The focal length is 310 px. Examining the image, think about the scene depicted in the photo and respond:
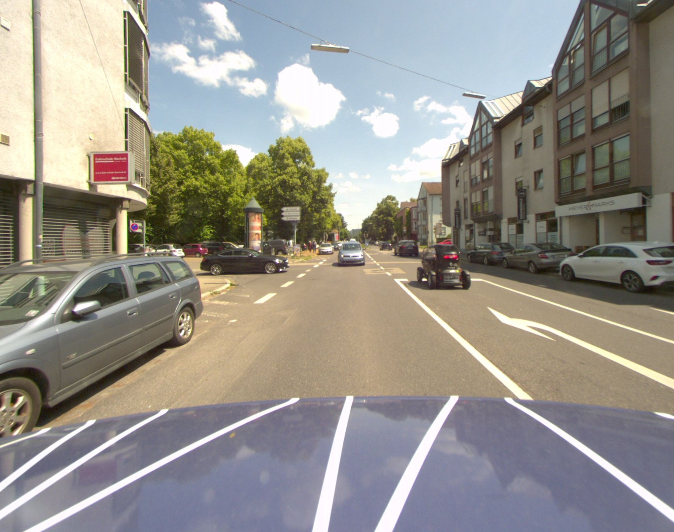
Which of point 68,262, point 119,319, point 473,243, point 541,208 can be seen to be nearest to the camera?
point 119,319

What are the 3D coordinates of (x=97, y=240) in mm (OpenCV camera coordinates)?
(-6473, -728, 8686)

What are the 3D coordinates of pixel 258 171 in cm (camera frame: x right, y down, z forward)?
(-879, -1068, 3463)

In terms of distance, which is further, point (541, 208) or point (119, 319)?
point (541, 208)

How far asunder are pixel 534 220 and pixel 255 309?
781 inches

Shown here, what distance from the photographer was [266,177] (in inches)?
1569

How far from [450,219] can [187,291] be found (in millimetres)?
35030

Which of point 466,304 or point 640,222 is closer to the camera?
point 466,304

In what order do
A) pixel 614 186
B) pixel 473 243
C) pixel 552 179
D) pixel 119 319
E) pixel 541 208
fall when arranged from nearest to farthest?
pixel 119 319
pixel 614 186
pixel 552 179
pixel 541 208
pixel 473 243

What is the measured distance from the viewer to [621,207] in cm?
1286

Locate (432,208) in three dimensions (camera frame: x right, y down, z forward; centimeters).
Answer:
(1850, -1116, 5778)

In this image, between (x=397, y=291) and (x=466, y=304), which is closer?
(x=466, y=304)

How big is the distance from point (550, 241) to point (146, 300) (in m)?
21.5

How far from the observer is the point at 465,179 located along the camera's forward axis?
103 feet

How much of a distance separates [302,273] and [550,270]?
1193cm

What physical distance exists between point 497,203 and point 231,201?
105 ft

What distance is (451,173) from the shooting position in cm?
3510

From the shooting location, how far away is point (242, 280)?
1497 centimetres

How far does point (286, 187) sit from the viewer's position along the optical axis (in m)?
35.8

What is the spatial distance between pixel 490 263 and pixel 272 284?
13307 millimetres

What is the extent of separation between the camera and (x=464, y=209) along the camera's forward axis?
104ft

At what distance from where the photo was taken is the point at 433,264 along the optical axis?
9919mm

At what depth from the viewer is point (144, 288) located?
184 inches
